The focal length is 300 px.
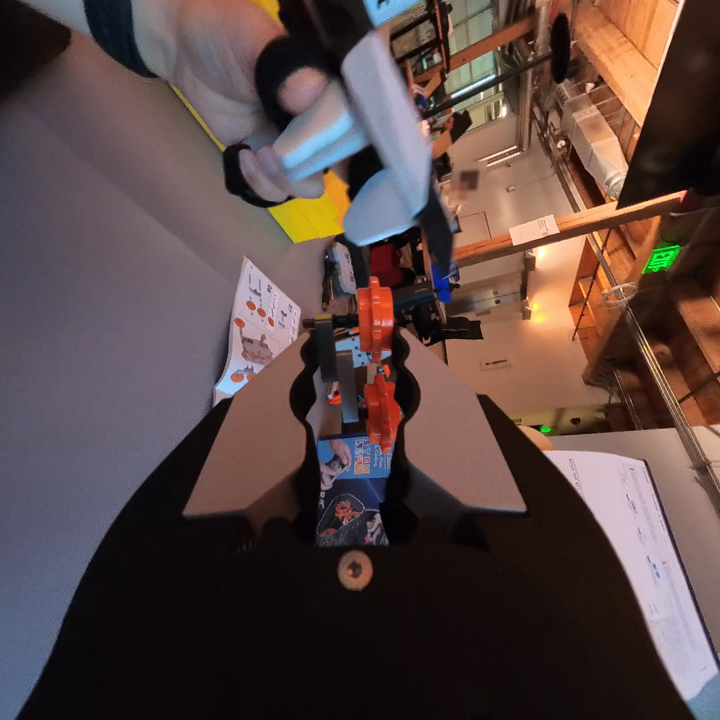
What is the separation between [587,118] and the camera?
156.83 inches

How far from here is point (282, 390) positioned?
96mm

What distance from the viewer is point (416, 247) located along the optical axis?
2.456 m

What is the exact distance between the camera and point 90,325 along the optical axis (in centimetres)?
22.4

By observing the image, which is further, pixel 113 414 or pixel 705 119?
pixel 705 119

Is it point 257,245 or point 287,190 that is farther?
point 257,245

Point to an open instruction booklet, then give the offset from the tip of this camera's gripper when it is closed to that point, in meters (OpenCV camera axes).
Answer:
[261,323], offset (-0.129, -0.035, 0.245)

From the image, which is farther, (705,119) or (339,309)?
(705,119)

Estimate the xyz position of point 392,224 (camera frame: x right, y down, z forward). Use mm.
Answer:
(19, -80, 178)

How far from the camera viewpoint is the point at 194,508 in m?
0.063

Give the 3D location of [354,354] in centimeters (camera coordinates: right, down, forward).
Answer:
(-0.9, -1.0, 51.6)

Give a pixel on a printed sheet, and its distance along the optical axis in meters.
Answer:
(642, 565), 0.421 meters

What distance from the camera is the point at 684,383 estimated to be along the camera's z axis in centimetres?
419.0

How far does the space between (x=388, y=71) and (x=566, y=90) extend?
258.70 inches

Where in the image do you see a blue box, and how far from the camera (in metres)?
[350,467], 0.432 metres

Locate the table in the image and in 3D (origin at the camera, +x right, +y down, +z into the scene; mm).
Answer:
[97,272], at (-203, -67, 234)

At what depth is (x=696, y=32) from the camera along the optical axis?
6.153 ft

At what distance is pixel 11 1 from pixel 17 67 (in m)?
0.046

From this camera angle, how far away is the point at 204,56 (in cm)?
15.1

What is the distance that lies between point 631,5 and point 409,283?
4.705 m

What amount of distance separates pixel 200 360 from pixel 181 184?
0.191m
